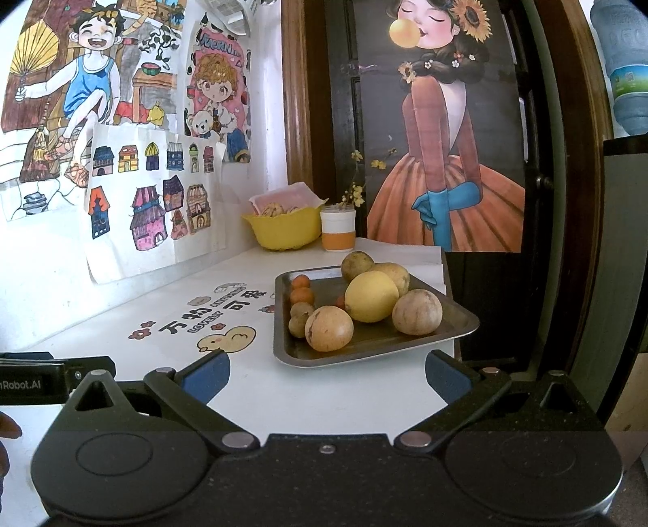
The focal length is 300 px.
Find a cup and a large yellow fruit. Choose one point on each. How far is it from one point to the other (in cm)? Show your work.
Cup: at (338, 222), depth ~ 67.5 cm
Large yellow fruit: at (372, 293), depth ~ 31.8 cm
Gap across the image ~ 14.3 cm
Depth gap = 67.5 - 31.8 = 35.7 cm
Straight-line distance = sqrt(gap across the image**2 + depth gap**2) = sqrt(14.3**2 + 35.7**2) = 38.5 cm
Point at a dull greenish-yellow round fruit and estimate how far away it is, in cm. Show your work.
Pixel: (359, 262)
Edges: (342, 273), (368, 255)
Span in pixels = sqrt((368 - 342)**2 + (273 - 255)**2) = 32 px
Physical span ~ 4.7 cm
Distance from the camera = focal length * physical span / span in pixels = 300 * 4.7 / 32 = 44.1 cm
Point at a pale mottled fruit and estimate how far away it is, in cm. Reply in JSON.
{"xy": [417, 313], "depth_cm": 28.0}
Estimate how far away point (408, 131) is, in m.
0.916
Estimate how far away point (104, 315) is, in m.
0.373
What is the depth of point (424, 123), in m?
0.896
